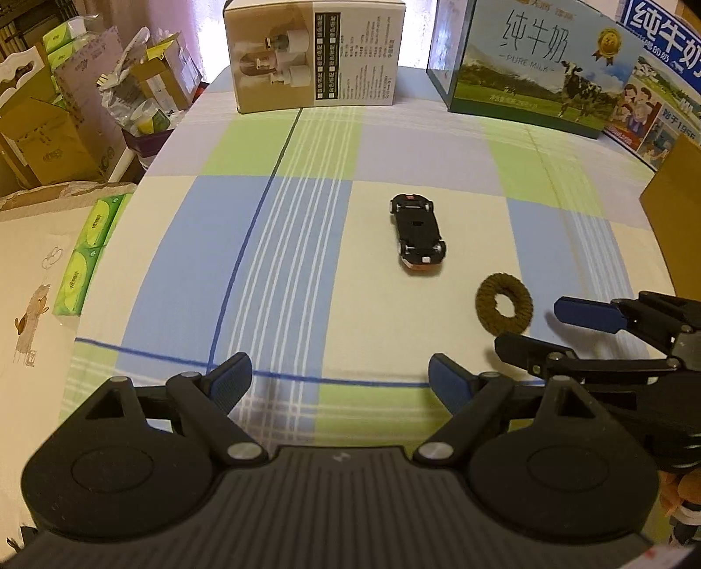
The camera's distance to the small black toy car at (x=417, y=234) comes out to 222 millimetres.
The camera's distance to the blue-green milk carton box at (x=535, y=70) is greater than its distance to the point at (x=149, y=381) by 98 millimetres.
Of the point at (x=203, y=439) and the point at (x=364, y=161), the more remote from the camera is the point at (x=364, y=161).
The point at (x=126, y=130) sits 681 millimetres from the camera.
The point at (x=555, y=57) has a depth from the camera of 258 millimetres.
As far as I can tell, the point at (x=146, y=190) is 268 millimetres from the camera.
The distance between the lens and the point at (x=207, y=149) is 298 millimetres.
